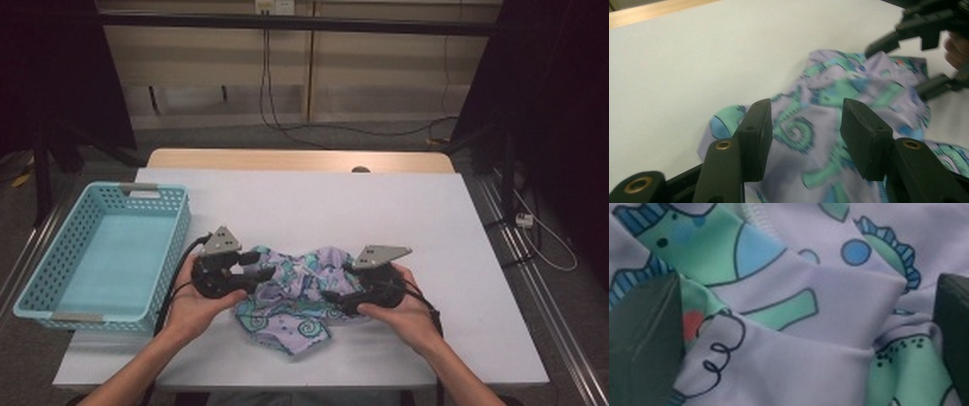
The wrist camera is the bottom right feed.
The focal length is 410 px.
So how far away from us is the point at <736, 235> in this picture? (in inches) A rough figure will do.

The point at <736, 235> sits about 4 in away.

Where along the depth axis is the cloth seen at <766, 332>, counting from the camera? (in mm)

The camera is 90 mm from the cloth seen at <766, 332>.

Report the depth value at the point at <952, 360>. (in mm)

Estimated at 91 mm.

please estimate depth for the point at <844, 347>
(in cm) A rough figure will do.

Close to 9 cm.

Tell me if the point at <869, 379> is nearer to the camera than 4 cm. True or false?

False.

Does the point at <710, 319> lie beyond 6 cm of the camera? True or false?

True.

